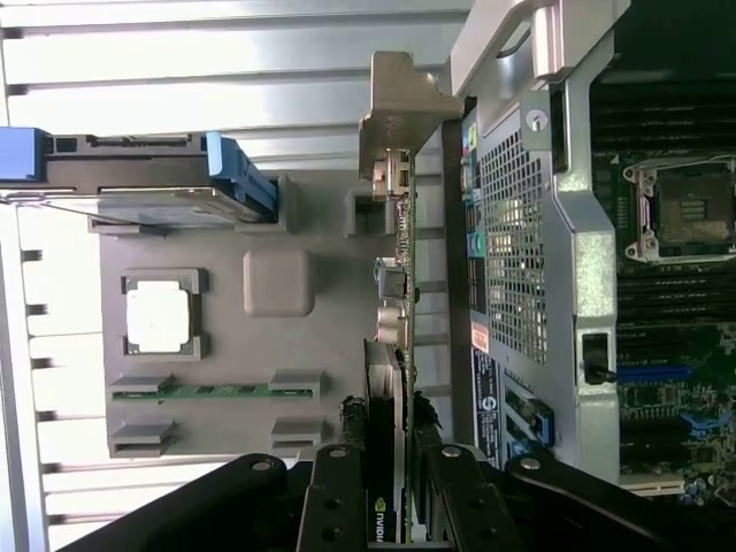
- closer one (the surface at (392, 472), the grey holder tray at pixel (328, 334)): the surface at (392, 472)
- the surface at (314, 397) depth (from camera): 312 millimeters
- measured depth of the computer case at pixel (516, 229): 230 millimeters
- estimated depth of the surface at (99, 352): 334 millimeters
